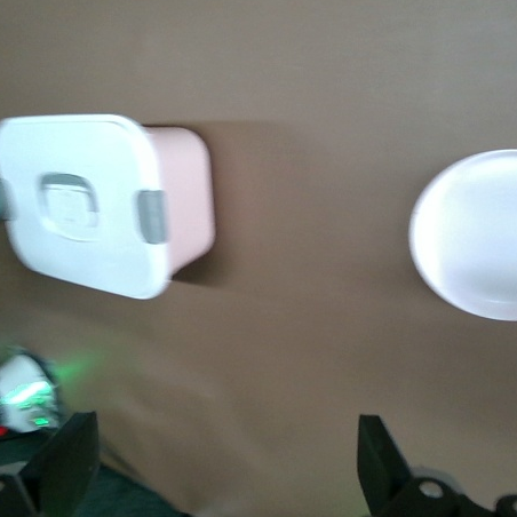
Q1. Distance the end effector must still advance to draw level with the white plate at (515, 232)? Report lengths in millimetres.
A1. ~309 millimetres

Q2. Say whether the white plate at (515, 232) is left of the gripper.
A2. No

